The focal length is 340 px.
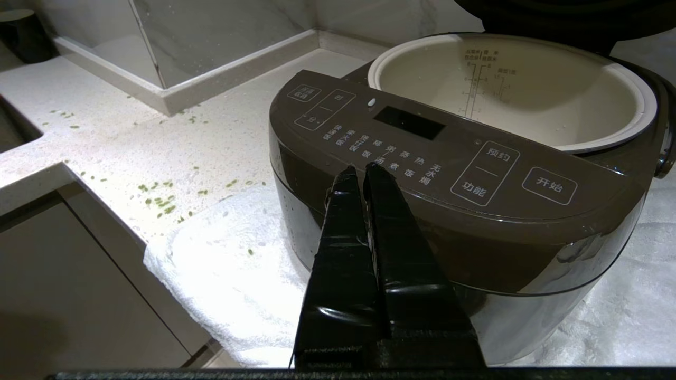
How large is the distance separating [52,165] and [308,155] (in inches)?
20.38

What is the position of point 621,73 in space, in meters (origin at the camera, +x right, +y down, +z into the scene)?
(0.252, -0.107, 0.297)

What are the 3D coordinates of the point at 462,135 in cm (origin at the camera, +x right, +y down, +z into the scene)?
(7.1, -3.3, 19.2)

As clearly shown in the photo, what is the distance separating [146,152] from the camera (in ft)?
1.728

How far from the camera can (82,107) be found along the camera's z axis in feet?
2.080

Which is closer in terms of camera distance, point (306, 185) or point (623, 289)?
point (306, 185)

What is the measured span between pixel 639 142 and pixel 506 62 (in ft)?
0.637

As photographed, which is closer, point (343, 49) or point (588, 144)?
point (588, 144)

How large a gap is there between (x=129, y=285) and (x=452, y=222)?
782mm

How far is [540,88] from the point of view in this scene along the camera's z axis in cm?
38.2

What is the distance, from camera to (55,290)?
0.611 meters

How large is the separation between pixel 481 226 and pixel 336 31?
749mm

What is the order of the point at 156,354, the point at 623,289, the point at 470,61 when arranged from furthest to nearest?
the point at 156,354 → the point at 470,61 → the point at 623,289

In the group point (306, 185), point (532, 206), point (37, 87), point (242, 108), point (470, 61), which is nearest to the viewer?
point (532, 206)

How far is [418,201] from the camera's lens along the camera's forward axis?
0.166 meters

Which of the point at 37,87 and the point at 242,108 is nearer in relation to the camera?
the point at 242,108

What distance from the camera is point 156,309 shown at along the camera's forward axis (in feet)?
2.677

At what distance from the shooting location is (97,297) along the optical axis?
2.244ft

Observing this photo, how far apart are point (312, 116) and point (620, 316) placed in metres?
0.329

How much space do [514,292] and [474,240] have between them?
0.037 m

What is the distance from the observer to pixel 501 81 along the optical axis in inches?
15.82

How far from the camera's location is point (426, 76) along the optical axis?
1.295 ft

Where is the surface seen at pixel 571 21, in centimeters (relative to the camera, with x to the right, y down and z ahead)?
(23.8, -17.6, 34.0)
